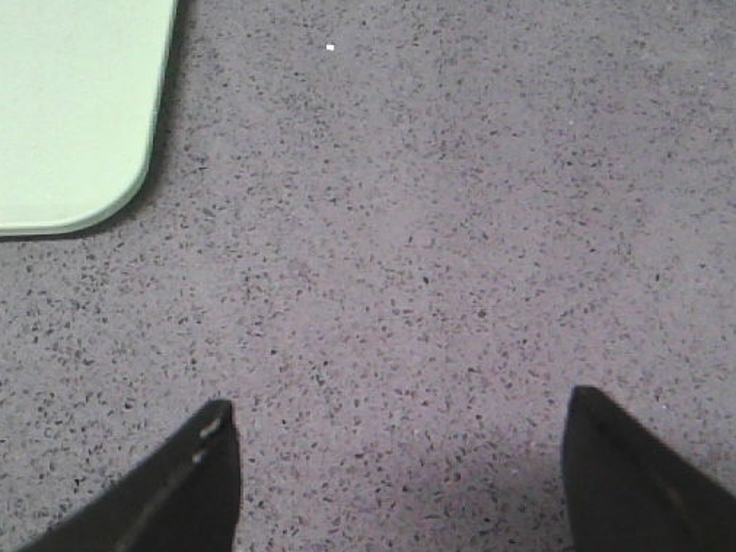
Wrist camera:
If you measured from the camera, how much farther would the spot at pixel (458, 41) be than the spot at pixel (681, 278)?
(A) 13.1 centimetres
(B) 7.4 centimetres
(C) 40.9 centimetres
(D) 23.1 centimetres
B
If you measured from the camera, how much farther would the spot at pixel (503, 44) be than the spot at pixel (318, 249)?
(A) 10.3 centimetres
(B) 3.1 centimetres
(C) 5.7 centimetres
C
Between the spot at pixel (545, 120) and the spot at pixel (318, 249), what's the distance?
(A) 12.4 centimetres
(B) 6.3 centimetres
A
Guess how far the spot at pixel (697, 313) is from the lens.
(A) 27.7 centimetres
(B) 56.0 centimetres
A
Depth reading at the spot at pixel (366, 96)?
(A) 74.7 centimetres
(B) 163.3 centimetres
(C) 15.6 centimetres
(D) 34.2 centimetres
D
So how far away from us is the spot at pixel (545, 120) in this picture?
(A) 33.0 centimetres
(B) 47.2 centimetres
A
